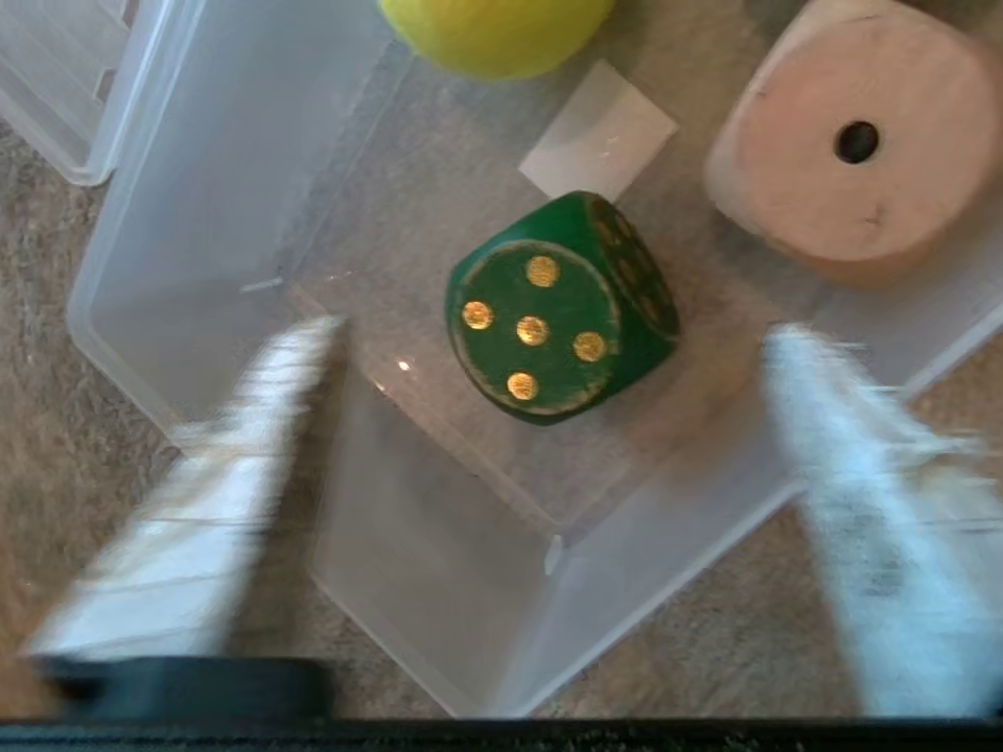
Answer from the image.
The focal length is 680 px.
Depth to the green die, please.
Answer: About 0.179 m
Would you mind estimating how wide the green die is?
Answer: About 0.066 m
